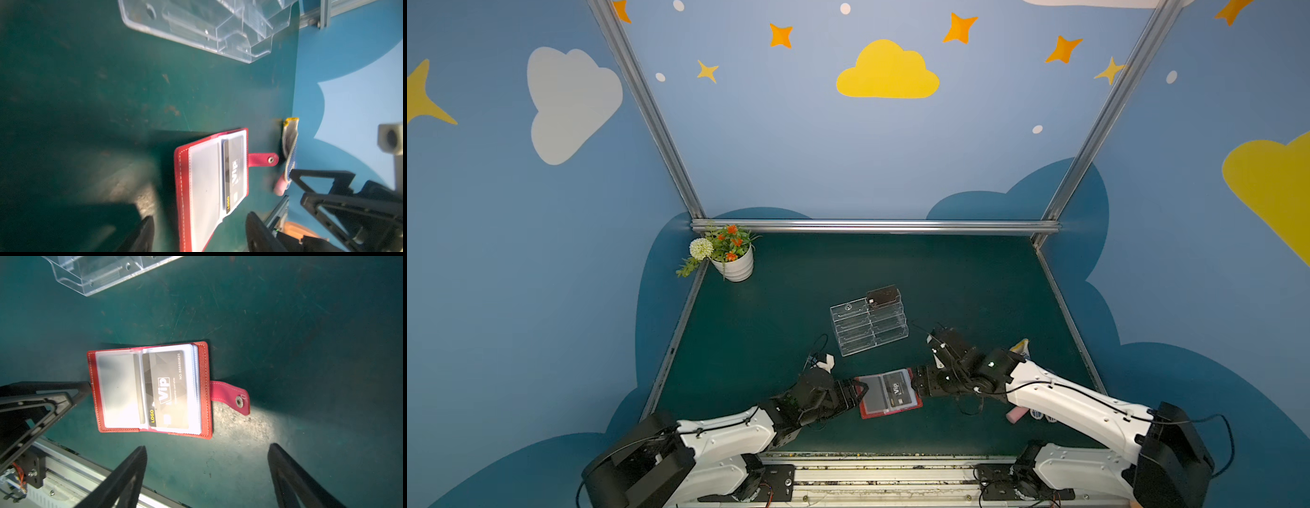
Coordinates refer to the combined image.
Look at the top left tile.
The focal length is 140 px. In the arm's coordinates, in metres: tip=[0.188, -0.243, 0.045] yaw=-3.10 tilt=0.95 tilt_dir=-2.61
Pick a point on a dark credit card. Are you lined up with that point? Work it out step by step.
Dark credit card: at (231, 172)
Where the gripper would land if lowered straight down: (178, 202)
Offset right in the image ≈ 0.086 m
Offset up in the image ≈ -0.001 m
Image right, in the arm's axes = (cos(yaw), sin(yaw)) = (cos(-3.10), sin(-3.10)) = (-0.999, -0.042)
Image up, in the arm's axes = (-sin(yaw), cos(yaw)) = (0.042, -0.999)
Move = offset right · image right + offset up · image up = 0.086 · (-0.999, -0.042) + (-0.001) · (0.042, -0.999) = (-0.086, -0.003) m
Goal = tip + move = (0.188, -0.243) + (-0.086, -0.003) = (0.102, -0.246) m
Distance to move = √((-0.086)² + (-0.003)²) = 0.086 m
Lined up (within 0.02 m)? 0.086 ≥ 0.02, so no
